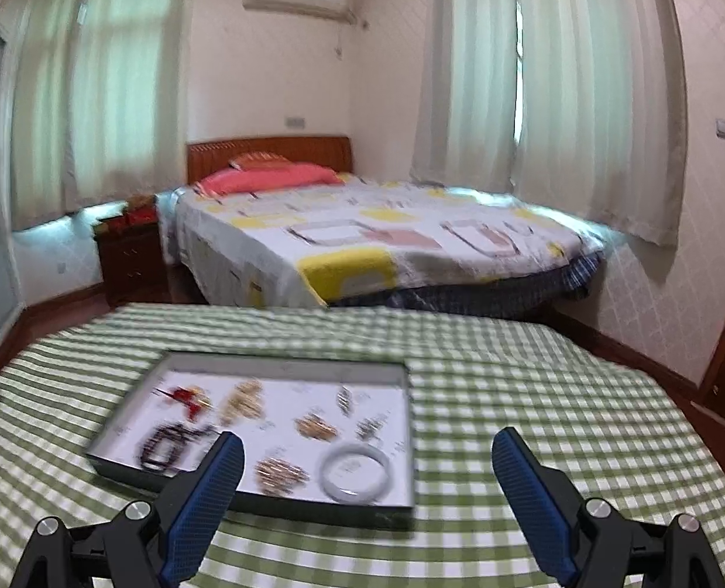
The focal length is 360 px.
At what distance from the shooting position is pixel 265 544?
0.755 feet

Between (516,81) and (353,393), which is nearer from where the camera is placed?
(353,393)

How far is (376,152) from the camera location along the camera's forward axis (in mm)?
2749

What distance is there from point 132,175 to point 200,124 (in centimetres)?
62.3

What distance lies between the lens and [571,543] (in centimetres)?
5.6

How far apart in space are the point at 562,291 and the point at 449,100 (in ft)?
4.349

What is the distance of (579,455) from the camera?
12.41 inches

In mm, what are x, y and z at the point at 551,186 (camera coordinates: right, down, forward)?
(911, -552, 1526)

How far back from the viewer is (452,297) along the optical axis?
0.928 m

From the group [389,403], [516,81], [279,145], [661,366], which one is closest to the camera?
[389,403]

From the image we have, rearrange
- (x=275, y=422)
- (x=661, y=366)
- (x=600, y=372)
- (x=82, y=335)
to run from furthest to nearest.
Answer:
(x=661, y=366), (x=82, y=335), (x=600, y=372), (x=275, y=422)

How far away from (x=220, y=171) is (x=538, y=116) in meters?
2.110

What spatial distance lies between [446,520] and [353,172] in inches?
120.86

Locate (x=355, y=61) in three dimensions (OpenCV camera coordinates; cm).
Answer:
(-6.5, -206.4, 266.5)

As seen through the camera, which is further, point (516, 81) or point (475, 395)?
point (516, 81)

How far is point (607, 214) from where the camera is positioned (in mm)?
1330

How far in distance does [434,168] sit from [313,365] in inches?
78.97

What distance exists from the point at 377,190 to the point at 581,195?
1154 mm

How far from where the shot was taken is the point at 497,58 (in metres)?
1.530

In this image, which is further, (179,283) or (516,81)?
(179,283)

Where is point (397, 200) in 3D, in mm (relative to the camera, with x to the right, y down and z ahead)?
(163, -445, 1647)

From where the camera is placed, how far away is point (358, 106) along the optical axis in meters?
2.785

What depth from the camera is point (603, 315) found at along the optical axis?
1.478m
